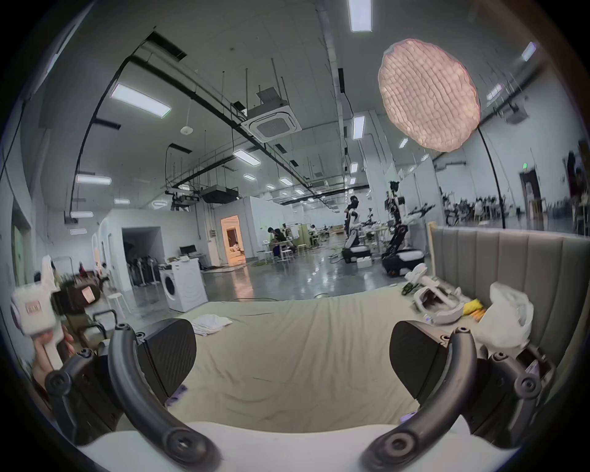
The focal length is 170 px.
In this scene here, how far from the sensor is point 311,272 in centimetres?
407.4

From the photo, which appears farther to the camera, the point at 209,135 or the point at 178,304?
the point at 209,135

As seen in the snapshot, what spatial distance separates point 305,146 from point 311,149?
442mm

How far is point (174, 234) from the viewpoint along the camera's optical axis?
6571 mm

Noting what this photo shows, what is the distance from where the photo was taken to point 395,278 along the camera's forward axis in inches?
92.88

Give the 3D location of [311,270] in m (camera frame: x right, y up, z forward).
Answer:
(0.392, -0.851, 4.228)

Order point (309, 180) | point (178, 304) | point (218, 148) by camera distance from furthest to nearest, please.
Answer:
point (309, 180) → point (218, 148) → point (178, 304)

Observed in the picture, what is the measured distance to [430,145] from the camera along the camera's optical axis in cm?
95.1

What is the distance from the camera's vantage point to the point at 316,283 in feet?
10.45

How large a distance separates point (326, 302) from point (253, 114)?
11.391ft

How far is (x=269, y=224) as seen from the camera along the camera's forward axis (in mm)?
7840

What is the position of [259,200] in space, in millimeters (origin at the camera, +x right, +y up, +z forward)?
(-1642, 1662, 7821)

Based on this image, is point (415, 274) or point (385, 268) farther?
point (385, 268)

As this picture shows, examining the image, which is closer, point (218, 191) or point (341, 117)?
point (341, 117)

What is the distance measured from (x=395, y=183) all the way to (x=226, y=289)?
4.11 m

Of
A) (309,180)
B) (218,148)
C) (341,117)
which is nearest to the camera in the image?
(341,117)

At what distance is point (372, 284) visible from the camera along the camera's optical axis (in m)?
2.42

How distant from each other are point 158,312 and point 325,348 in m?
3.35

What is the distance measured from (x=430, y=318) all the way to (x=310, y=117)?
6.87m

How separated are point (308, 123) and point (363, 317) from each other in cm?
699.9

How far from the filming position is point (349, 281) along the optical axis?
282.0 centimetres

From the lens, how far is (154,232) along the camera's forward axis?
19.971 ft

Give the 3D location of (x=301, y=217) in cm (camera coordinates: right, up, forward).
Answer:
(29.7, 85.8, 802.2)
